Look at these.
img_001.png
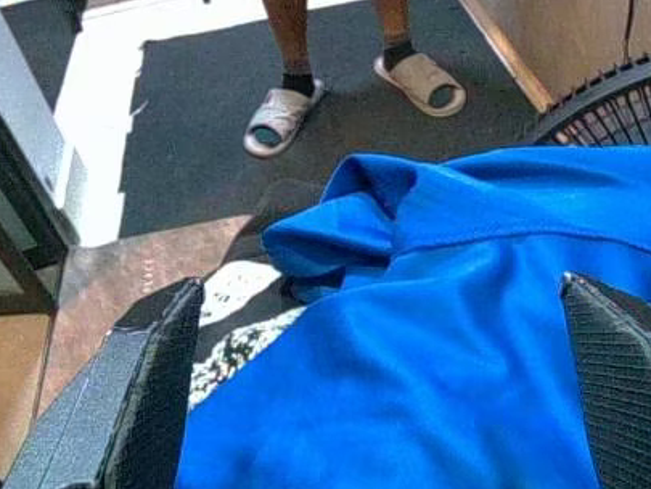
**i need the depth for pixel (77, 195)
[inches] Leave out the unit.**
46.2

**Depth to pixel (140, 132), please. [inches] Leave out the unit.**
52.2

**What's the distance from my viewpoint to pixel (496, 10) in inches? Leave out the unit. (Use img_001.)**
51.8

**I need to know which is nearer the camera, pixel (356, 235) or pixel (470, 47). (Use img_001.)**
pixel (356, 235)

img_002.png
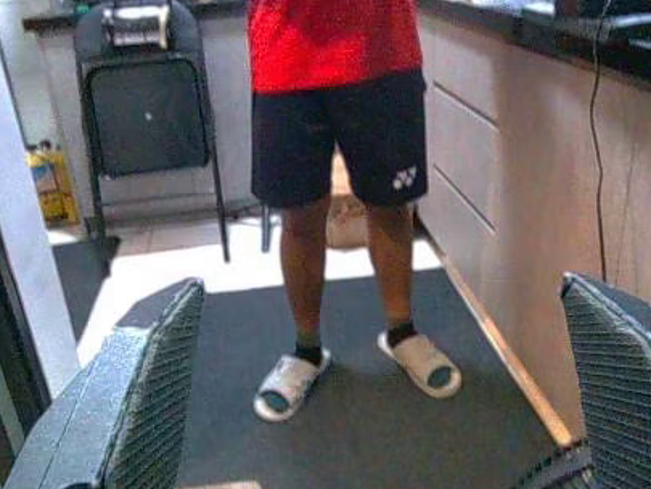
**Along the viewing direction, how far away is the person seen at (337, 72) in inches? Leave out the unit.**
44.8

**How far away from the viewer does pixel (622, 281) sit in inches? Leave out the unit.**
38.7

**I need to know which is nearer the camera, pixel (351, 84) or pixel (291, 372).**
pixel (351, 84)

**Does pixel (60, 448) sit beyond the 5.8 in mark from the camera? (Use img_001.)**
No.

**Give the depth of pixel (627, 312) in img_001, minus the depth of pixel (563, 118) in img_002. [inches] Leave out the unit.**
-39.1

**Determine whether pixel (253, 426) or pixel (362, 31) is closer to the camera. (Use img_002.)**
pixel (362, 31)

